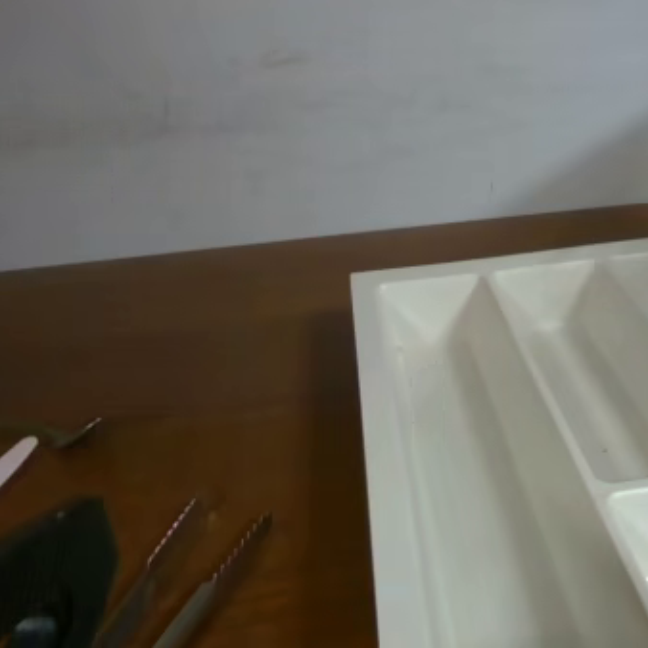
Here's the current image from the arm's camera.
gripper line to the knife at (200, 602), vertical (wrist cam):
Down: 16.9 centimeters
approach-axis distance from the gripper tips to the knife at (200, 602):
11.8 centimeters
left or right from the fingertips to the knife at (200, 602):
Left
